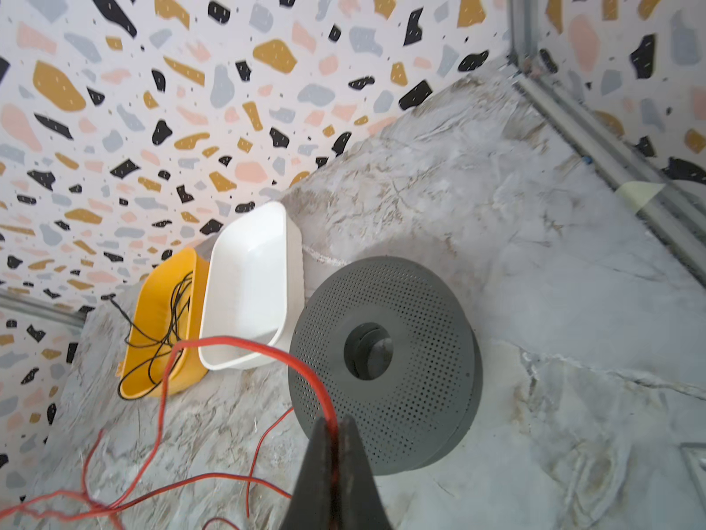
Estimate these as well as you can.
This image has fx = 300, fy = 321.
Query: Depth-wise, how much farther is the surface at <381, 218> than the surface at <549, 173>, in centimetres? Roughly is fine.
Result: 9
Query: Estimate depth: the surface at <433, 122>. Measure in centimetres. Roughly is fine.
Result: 49
Query: Which of these two is further from the camera: the surface at <592, 158>, the surface at <572, 370>?
Result: surface at <592, 158>
Query: If I'm looking through this camera, how far away is the surface at <608, 166>, in centimetres? Roughly is fine.
Result: 36
